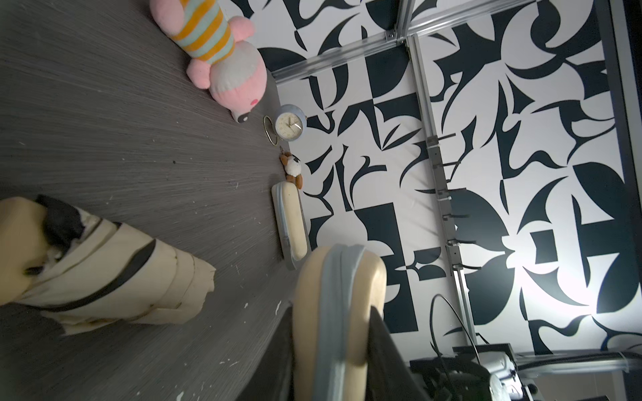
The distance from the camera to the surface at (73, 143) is 0.191 meters.
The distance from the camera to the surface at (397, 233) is 0.759 meters.
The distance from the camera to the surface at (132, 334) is 0.207 meters.
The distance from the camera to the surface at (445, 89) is 0.694 meters.
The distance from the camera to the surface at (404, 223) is 0.752 meters.
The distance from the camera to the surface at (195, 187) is 0.315 meters.
